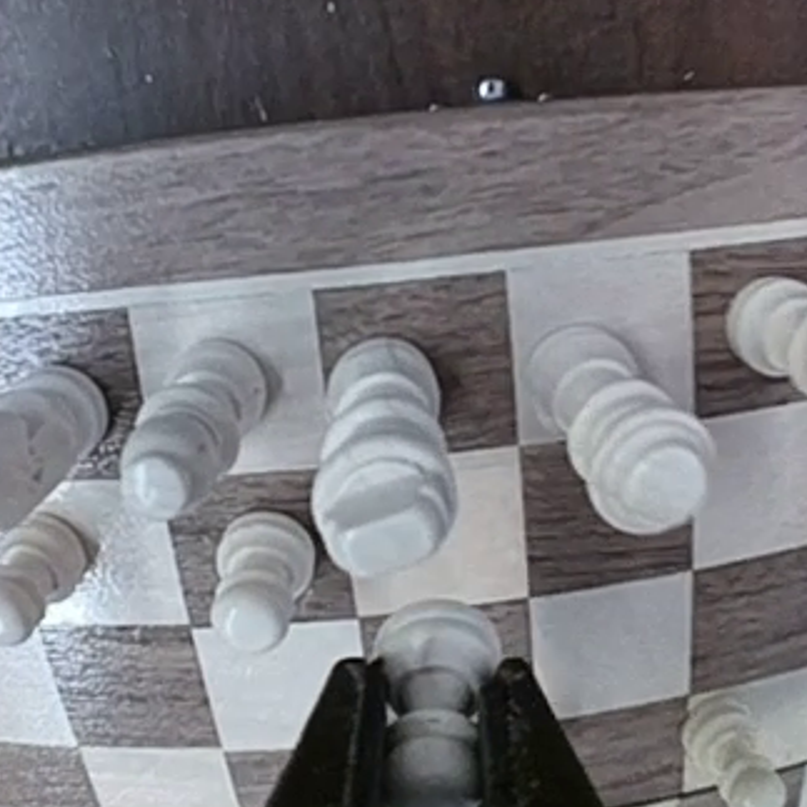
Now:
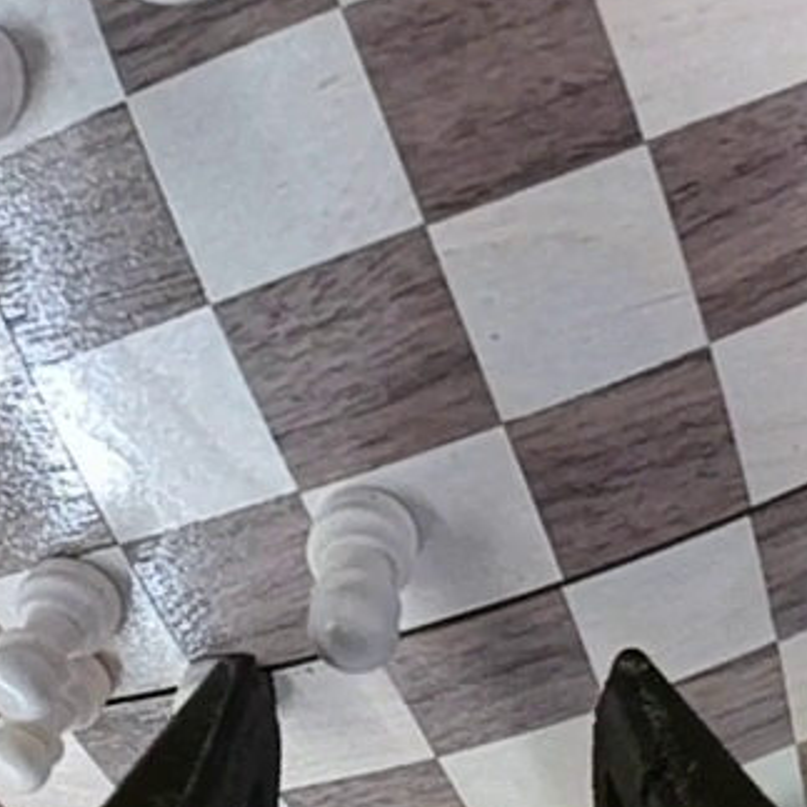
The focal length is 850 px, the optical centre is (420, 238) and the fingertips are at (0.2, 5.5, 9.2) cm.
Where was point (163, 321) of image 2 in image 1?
[655, 576]
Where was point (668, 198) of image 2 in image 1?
out of view
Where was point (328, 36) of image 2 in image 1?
out of view
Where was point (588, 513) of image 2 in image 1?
out of view
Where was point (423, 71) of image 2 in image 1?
out of view
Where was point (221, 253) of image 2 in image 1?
[714, 538]
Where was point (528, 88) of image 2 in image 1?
out of view
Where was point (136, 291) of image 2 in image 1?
[645, 553]
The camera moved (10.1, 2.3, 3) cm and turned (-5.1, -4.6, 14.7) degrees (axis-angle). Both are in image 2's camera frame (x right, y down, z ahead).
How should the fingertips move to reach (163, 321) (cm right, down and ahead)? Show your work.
Same point in image 1: (655, 576)
Lens distortion: large, but it has little effect on this depth
Corrected for the turn = (655, 576) rotated by (5.1, 4.6, -14.7) degrees = (792, 422)
Disparity in x = 792 - 163 = 629 px
Pixels from centre = 792 - 420 = 372 px
Depth = (focal length * move right - pixels from centre * move ahead) / disparity = (850 * 10.1 - 372 * 3) / 629 = (8585 - 1116) / 629 = 7469 / 629 = 11.9 cm
Right of the camera = (x - centre x) * depth / focal length = (163 - 420) * 11.9 / 850 = -3.6 cm
Down from the camera = (y - centre y) * depth / focal length = (321 - 238) * 11.9 / 850 = 1.2 cm
From the fingertips = (right, down, depth) - fingertips = (-3.6, 1.2, 11.9) - (0.2, 5.5, 9.2) = (-3.8, -4.3, 2.7) cm
Between the fingers? no
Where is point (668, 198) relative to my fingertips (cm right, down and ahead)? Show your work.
Same point in image 1: out of view, so can't triangulate
Depth ≈ 10.8 cm
Right of the camera = (x - centre x) * depth / focal length = (668 - 420) * 10.8 / 850 = 3.2 cm
Down from the camera = (y - centre y) * depth / focal length = (198 - 238) * 10.8 / 850 = -0.5 cm
From the fingertips = (right, down, depth) - fingertips = (3.2, -0.5, 10.8) - (0.2, 5.5, 9.2) = (3.0, -6.0, 1.6) cm
Between the fingers? no
